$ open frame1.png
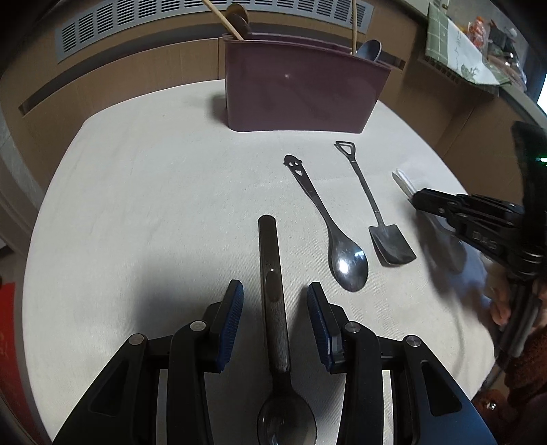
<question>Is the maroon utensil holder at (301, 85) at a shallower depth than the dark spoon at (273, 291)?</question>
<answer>no</answer>
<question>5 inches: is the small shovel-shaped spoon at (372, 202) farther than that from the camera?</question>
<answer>yes</answer>
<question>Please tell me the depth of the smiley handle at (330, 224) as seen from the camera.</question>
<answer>Estimated at 6.3 inches.</answer>
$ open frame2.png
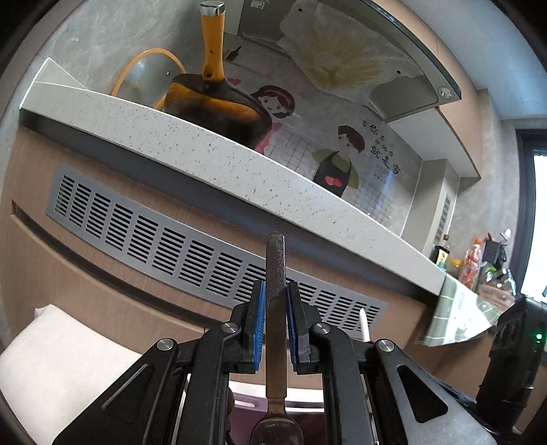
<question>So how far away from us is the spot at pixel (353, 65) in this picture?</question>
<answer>Approximately 22.4 inches.</answer>
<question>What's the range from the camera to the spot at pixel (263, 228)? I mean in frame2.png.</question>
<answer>Somewhere near 10.1 inches.</answer>
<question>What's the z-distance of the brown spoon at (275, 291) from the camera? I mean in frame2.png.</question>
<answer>Depth: 4.7 inches.</answer>
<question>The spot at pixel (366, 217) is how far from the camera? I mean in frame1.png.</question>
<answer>6.7 inches, roughly.</answer>
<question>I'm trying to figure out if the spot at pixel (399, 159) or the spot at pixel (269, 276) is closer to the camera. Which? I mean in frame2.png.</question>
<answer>It's the spot at pixel (269, 276).</answer>
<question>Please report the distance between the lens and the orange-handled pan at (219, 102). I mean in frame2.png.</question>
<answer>Looks like 14.2 inches.</answer>
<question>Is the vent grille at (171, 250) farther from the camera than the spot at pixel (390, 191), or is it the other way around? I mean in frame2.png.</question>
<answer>The spot at pixel (390, 191) is deeper.</answer>
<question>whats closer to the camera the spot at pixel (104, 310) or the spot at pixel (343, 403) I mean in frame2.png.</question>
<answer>the spot at pixel (343, 403)</answer>
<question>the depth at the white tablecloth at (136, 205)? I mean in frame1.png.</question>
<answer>It's roughly 5.9 inches from the lens.</answer>
